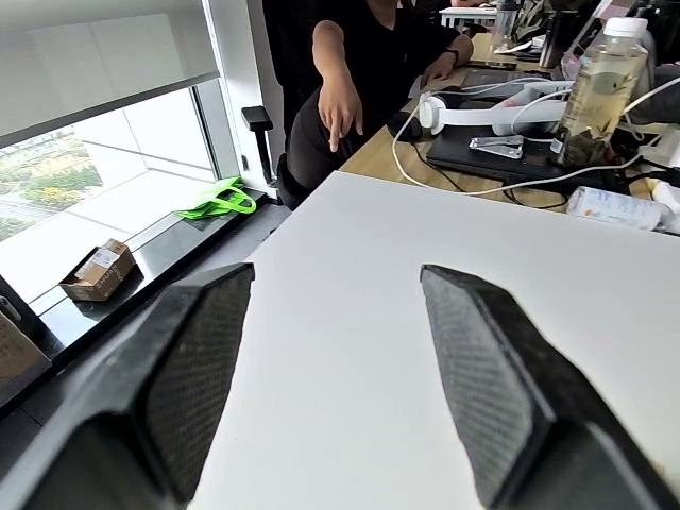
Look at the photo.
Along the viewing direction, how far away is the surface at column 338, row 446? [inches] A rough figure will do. 9
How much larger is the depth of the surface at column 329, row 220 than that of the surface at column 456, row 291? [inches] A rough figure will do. 15
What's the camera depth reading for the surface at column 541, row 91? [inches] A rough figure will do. 24
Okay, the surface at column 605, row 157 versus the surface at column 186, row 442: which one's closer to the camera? surface at column 186, row 442
